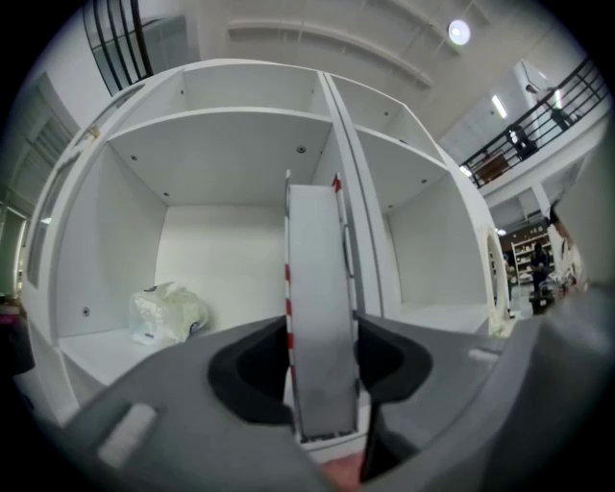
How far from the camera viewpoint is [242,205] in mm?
339

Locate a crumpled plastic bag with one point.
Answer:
[165,312]

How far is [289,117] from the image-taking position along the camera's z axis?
5.99 inches

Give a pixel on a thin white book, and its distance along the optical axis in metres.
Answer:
(322,317), 0.085 metres

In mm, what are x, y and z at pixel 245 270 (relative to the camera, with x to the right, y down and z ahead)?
(-146, 59, 302)

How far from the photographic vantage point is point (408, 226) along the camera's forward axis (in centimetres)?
35.4

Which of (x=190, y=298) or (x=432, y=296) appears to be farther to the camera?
(x=432, y=296)

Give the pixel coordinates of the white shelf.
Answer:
[115, 346]

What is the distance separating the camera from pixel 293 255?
0.312 ft

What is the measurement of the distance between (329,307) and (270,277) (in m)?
0.248

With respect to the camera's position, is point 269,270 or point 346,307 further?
point 269,270

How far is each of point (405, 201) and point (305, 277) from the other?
1.307 feet

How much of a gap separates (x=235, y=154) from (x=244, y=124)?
0.188 ft

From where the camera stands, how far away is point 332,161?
0.563 ft

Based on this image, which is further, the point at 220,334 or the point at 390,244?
the point at 390,244

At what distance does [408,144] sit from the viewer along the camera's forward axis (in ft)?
1.041

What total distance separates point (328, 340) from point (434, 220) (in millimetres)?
356

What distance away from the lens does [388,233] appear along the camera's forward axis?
16.60 inches

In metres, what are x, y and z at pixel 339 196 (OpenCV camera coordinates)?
(0.021, -0.036, 0.106)

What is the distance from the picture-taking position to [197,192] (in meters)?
0.267
